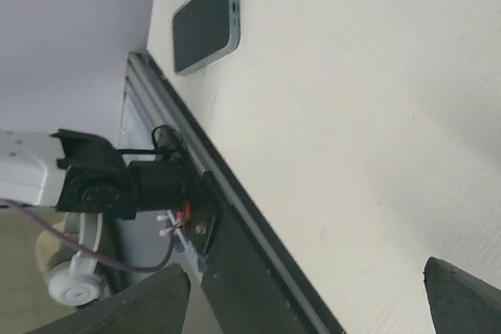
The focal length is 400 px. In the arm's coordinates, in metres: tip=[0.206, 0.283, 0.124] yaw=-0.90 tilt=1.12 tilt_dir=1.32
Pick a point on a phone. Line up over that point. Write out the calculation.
Phone: pixel (207, 22)
Going straight down, the gripper lands at: (473, 242)
Gap right in the image ≈ -0.295 m
Gap up in the image ≈ 0.205 m
Image right, in the arm's axes = (cos(yaw), sin(yaw)) = (cos(-0.90), sin(-0.90)) = (0.622, -0.783)
Image up, in the arm's axes = (-sin(yaw), cos(yaw)) = (0.783, 0.622)
Move = gap right * image right + gap up * image up = -0.295 * (0.622, -0.783) + 0.205 * (0.783, 0.622) = (-0.023, 0.358) m
Goal = tip + move = (0.206, 0.283) + (-0.023, 0.358) = (0.183, 0.641) m
Distance to move = sqrt((-0.023)^2 + 0.358^2) = 0.359 m
Already lined up (within 0.02 m)? 0.359 >= 0.02, so no
